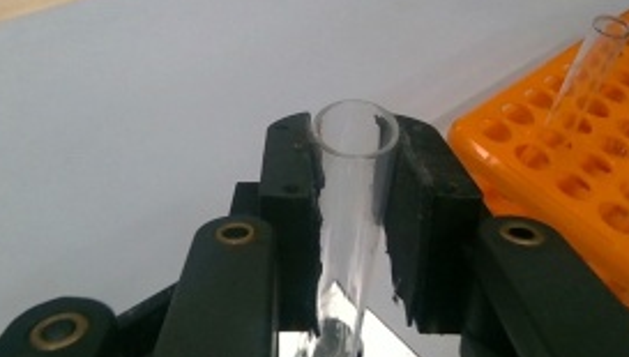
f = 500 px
The surface at (183, 328) to the surface at (544, 139), how far?
[a] 246mm
[b] 411mm
a

Tell me how far into the scene the surface at (35, 49) sits, measured from the camera.
[a] 152mm
[b] 325mm
[c] 694mm
[d] 1482mm
b

depth of the surface at (544, 139)
[a] 260mm
[b] 651mm
[c] 411mm
[d] 1030mm
a

Can you tell if the surface at (183, 328) is closer to the camera than the surface at (561, 215)?
[a] Yes
[b] No
a

